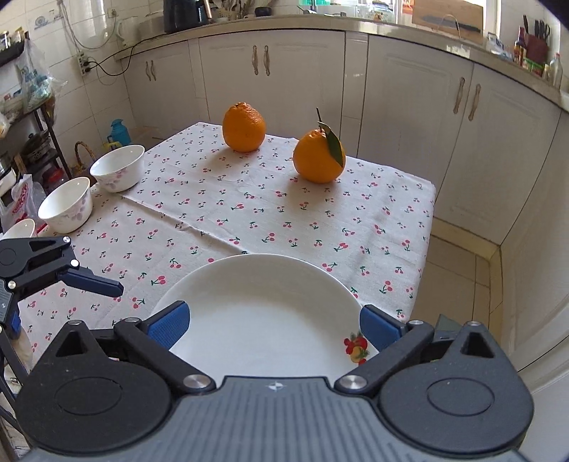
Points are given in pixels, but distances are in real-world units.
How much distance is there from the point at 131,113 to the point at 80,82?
1.719 feet

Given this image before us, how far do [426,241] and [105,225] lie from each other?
471 mm

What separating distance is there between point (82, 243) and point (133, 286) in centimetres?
14.9

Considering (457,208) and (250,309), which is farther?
(457,208)

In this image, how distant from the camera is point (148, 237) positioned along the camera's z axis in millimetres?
328

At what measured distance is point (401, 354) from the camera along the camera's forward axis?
2.66 inches

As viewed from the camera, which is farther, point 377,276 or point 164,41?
point 164,41

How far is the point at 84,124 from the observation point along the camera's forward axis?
4.391 ft

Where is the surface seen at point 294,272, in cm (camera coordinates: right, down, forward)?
(1.5, 2.2, 20.7)

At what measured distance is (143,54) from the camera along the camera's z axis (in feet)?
3.908

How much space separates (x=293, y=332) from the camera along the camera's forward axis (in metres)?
0.194

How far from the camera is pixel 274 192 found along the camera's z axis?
0.385 meters

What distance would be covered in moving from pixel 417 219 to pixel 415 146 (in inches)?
27.72

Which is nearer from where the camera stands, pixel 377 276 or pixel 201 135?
pixel 377 276

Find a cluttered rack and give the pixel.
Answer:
[21,149]

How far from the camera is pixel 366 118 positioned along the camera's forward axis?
2.957 ft

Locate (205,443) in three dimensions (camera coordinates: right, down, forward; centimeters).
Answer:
(-1.3, 3.6, 3.6)

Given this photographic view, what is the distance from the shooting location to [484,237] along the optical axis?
89.4 centimetres
